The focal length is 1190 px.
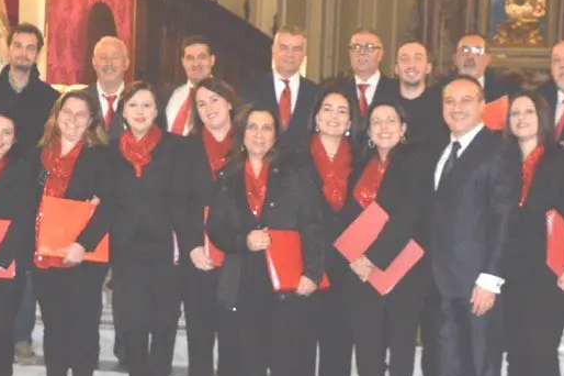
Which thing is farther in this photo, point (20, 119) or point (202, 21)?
point (202, 21)

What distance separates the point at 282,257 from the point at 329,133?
1.88 feet

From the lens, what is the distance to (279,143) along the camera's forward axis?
5300 millimetres

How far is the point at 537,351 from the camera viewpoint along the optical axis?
16.0 ft

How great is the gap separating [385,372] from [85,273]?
1.50 m

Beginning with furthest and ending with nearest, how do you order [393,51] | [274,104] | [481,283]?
[393,51]
[274,104]
[481,283]

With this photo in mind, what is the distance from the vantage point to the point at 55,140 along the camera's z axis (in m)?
5.57

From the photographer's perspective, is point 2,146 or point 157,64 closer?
point 2,146

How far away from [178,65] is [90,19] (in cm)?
173

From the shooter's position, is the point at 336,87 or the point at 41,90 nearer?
the point at 336,87

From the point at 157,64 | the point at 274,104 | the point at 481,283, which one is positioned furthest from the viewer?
the point at 157,64

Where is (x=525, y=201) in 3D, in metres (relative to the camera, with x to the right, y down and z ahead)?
(1.00, 0.06, 4.89)

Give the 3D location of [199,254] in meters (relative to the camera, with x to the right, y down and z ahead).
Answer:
(-0.37, 0.29, 5.25)

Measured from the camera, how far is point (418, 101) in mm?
5871

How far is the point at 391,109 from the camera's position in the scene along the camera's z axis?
510cm

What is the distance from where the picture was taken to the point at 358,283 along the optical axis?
515 cm

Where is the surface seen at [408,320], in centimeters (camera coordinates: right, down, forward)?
(55, 57, 510)

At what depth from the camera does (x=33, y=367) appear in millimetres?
6233

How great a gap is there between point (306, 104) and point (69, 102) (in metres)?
1.18

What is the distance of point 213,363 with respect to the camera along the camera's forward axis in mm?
5861

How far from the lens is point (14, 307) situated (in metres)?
5.54

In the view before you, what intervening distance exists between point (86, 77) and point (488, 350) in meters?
5.33

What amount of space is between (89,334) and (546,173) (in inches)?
85.9
